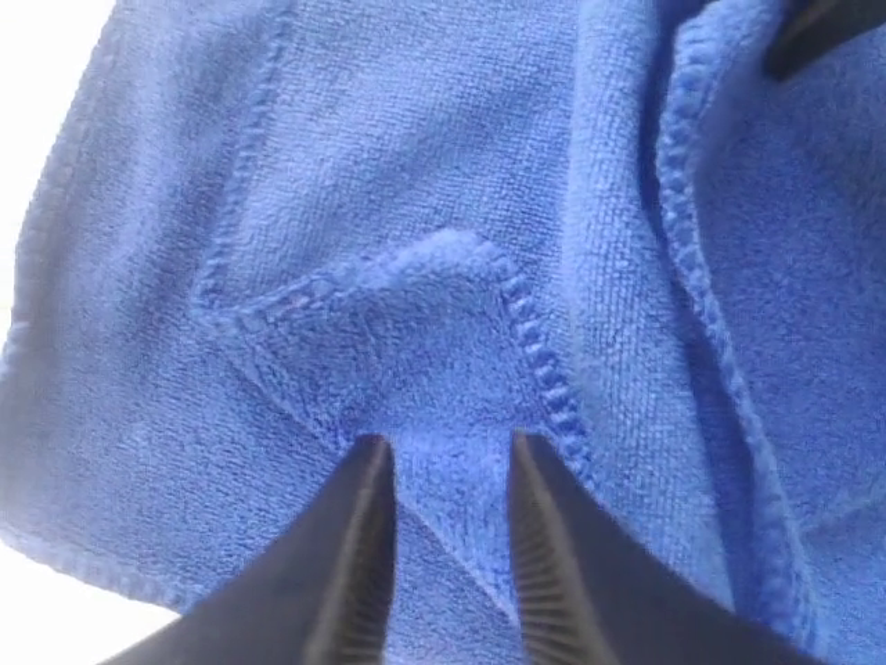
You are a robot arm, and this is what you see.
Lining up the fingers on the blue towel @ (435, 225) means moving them 3 millimeters left and 38 millimeters up.
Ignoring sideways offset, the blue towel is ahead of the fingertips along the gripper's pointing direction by 32 millimeters.
